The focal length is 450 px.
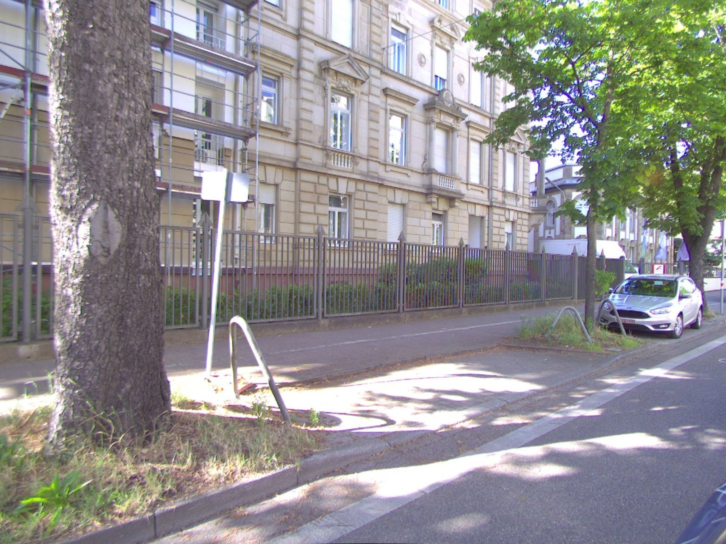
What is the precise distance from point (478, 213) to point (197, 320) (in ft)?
60.9

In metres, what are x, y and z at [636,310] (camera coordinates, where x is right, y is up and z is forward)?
(6.67, -0.90, 10.91)

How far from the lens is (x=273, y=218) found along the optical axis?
16.1 m

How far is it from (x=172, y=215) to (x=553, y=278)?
1345cm

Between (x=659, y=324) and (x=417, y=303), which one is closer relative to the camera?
(x=659, y=324)

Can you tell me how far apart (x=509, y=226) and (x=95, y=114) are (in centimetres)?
2507

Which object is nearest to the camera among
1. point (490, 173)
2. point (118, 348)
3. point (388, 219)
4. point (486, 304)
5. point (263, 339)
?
point (118, 348)

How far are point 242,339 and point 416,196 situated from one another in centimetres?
1387

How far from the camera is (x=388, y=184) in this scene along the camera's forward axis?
1920 cm

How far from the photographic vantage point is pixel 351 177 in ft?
58.1

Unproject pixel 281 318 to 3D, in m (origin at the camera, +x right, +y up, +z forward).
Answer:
(-1.65, -0.90, 9.20)

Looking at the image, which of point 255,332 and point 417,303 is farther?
point 417,303

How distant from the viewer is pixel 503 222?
81.8ft

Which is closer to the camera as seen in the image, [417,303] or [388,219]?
[417,303]

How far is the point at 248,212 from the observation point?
49.3 ft

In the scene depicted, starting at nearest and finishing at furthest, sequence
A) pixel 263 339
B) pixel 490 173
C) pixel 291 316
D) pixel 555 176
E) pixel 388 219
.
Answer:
pixel 263 339, pixel 291 316, pixel 388 219, pixel 490 173, pixel 555 176

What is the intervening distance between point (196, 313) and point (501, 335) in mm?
6156

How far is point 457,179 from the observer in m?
21.8

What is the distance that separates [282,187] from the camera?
15.9 m

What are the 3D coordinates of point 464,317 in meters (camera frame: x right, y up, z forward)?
(2.77, -1.19, 12.24)

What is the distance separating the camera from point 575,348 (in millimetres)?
8380

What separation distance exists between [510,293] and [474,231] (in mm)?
10484

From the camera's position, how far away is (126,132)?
3.09 metres
